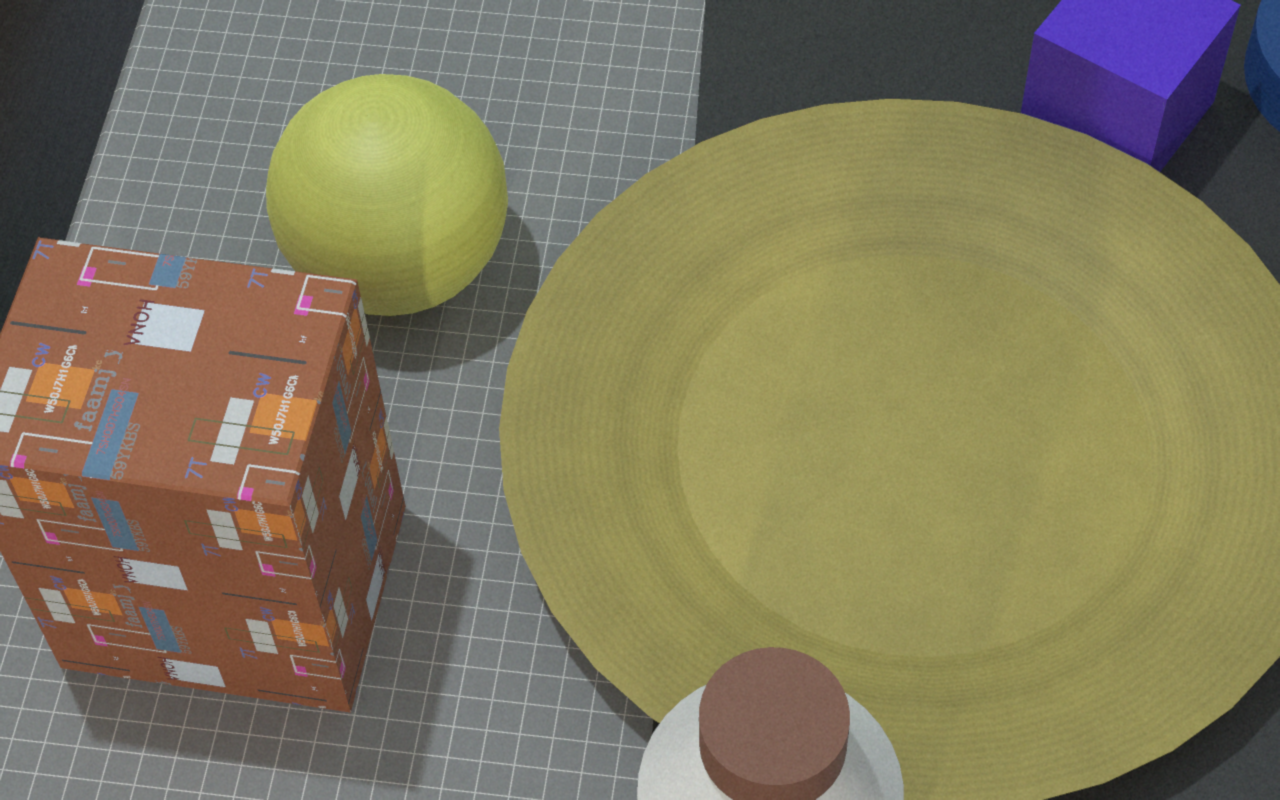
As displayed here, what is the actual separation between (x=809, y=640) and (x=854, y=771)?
4.91 inches

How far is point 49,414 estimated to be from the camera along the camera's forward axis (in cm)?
53.0

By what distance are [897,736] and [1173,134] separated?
208 mm

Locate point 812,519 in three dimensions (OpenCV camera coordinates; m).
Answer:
(0.046, 0.032, 0.626)

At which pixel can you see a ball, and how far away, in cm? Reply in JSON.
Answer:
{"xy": [388, 191], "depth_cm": 62.1}

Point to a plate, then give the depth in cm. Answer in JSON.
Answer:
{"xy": [913, 438], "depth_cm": 63.9}

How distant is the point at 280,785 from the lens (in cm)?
59.5

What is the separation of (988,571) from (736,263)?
0.383 ft

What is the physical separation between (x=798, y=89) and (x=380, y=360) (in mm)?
154

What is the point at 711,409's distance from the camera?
64.5cm

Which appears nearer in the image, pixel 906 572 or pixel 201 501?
pixel 201 501

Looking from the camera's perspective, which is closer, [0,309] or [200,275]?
[200,275]

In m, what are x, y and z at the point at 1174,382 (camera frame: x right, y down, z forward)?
(0.146, -0.005, 0.642)

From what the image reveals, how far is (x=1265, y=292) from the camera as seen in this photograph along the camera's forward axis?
64.7 centimetres

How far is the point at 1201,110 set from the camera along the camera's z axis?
696 mm

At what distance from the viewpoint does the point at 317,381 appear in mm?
533

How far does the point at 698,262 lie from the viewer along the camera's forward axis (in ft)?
2.181

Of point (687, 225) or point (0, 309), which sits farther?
point (0, 309)

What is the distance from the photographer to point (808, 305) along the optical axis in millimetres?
663
